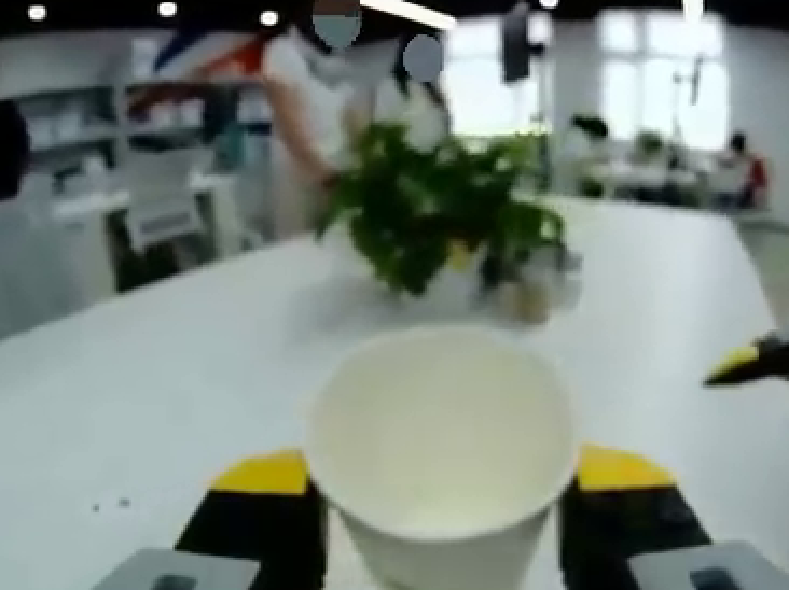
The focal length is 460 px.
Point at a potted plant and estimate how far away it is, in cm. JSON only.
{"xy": [425, 212], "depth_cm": 60.3}
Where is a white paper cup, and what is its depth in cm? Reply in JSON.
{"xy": [438, 427], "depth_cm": 11.5}
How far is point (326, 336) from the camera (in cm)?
68.8
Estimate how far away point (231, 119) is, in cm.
417.8
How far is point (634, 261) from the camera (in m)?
1.011
